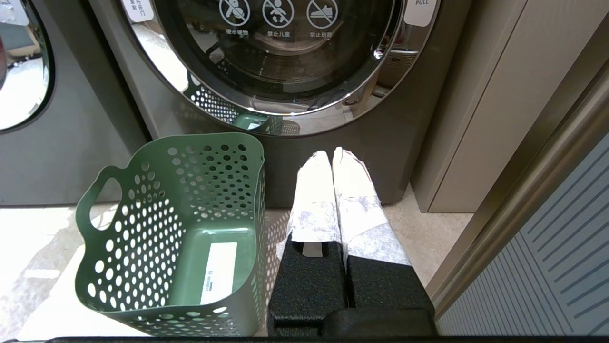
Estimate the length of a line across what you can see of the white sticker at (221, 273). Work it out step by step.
Real size ≈ 7.2 cm
Edges: (205, 271), (233, 276)
Size in the image = sqrt((233 - 205)^2 + (276 - 271)^2) = 28 px
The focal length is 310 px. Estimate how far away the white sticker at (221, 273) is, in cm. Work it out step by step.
Depth = focal length * real size / size in the image = 310 * 7.2 / 28 = 79.7 cm
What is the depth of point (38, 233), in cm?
85.0
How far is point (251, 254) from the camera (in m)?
0.803
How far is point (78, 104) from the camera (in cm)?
67.6
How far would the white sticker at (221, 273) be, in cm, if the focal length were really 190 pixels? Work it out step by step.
Depth = focal length * real size / size in the image = 190 * 7.2 / 28 = 48.9 cm
